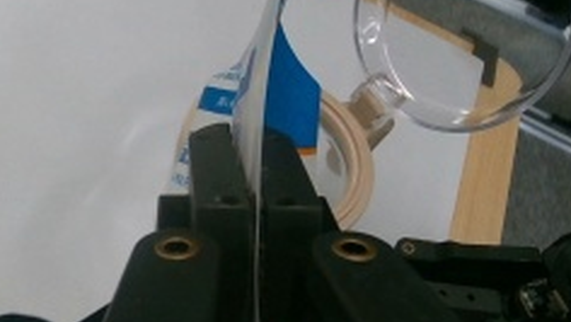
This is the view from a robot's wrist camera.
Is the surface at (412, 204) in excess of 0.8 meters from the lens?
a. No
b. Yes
a
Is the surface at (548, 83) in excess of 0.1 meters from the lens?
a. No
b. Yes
b
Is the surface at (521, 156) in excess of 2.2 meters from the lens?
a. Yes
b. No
b
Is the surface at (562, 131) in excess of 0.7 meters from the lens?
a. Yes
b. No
a
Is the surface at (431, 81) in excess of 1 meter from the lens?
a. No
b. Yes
a
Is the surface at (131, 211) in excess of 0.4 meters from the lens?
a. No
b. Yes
a
